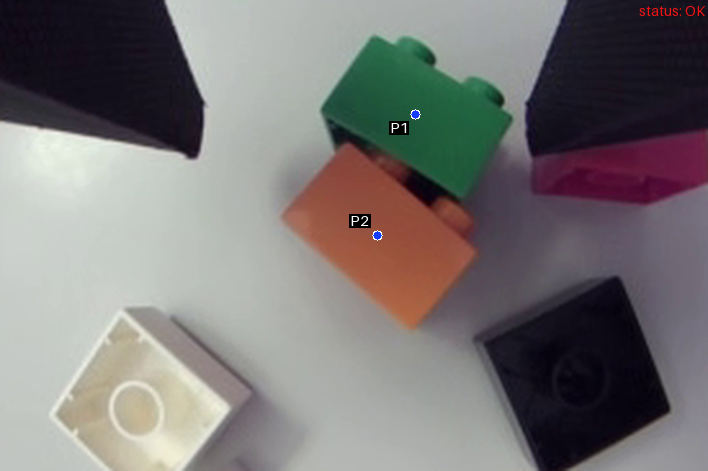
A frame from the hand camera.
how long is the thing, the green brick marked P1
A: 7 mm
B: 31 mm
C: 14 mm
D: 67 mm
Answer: B
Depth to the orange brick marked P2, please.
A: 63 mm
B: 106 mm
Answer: B
